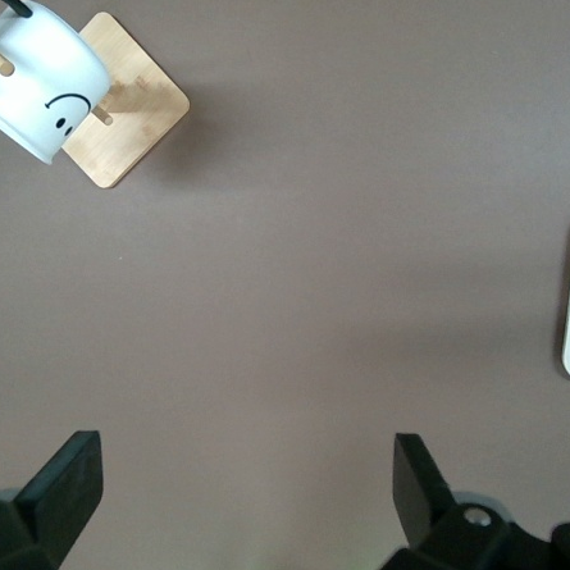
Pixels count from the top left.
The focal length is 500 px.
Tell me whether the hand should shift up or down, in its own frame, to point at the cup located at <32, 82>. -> Go up.
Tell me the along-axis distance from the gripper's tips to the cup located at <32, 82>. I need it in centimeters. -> Around 19.6 cm forward.
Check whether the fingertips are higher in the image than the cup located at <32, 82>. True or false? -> False.
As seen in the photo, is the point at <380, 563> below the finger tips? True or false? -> True.
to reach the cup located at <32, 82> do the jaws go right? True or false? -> false
